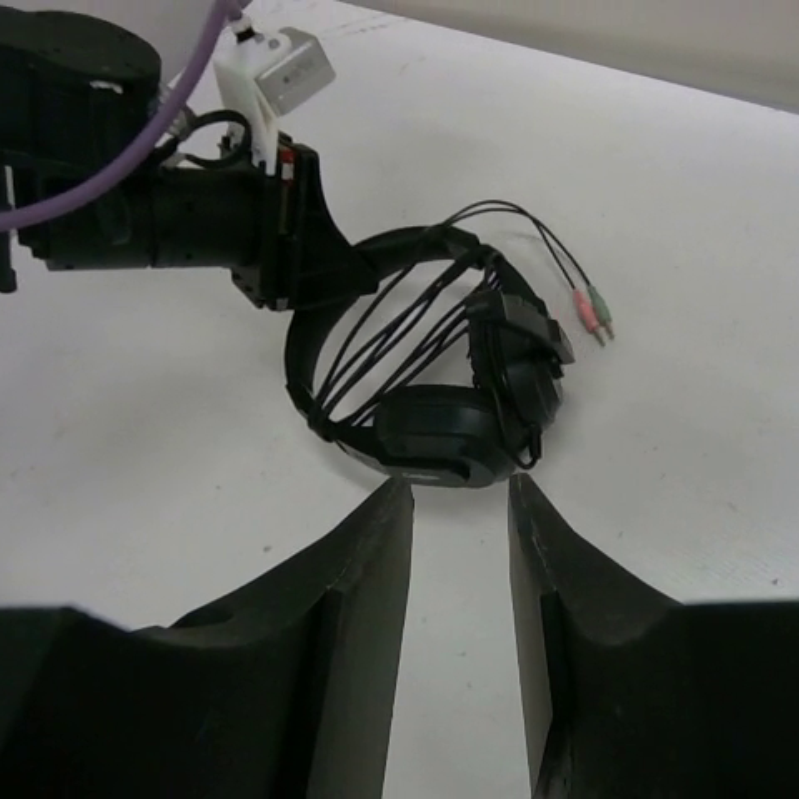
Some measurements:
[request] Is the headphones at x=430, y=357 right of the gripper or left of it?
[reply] left
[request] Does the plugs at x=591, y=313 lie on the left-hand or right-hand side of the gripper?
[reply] right
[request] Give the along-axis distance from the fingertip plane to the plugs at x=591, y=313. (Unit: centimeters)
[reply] 26.4
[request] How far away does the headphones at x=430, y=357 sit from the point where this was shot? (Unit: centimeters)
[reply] 45.2
